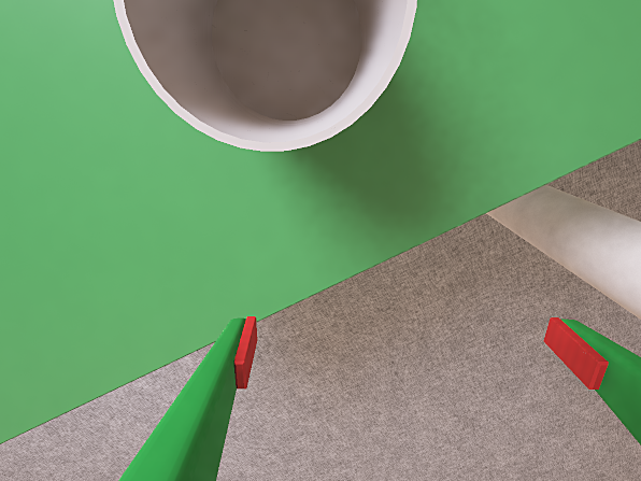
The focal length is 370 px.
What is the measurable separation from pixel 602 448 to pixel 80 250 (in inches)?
72.39

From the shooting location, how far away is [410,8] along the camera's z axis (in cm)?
11.0

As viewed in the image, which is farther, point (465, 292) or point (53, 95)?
point (465, 292)

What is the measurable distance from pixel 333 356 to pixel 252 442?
0.49 meters

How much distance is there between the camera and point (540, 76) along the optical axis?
22.0cm

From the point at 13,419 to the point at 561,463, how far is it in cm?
176.3

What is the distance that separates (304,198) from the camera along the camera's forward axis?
245mm

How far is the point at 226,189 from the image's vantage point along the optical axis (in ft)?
0.79

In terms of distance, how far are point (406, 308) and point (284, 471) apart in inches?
32.63

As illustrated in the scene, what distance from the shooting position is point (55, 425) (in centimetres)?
128.9

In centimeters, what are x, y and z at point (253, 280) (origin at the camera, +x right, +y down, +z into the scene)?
(-4.9, 2.9, 26.7)

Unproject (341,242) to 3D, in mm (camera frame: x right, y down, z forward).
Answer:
(15, 1, 257)

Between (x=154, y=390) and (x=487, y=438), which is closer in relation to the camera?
(x=154, y=390)

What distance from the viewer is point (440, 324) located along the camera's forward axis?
116.6 centimetres

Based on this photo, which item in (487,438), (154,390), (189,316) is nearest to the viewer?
(189,316)

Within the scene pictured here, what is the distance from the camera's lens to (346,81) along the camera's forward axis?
0.703ft

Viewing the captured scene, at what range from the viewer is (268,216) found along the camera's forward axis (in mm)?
249
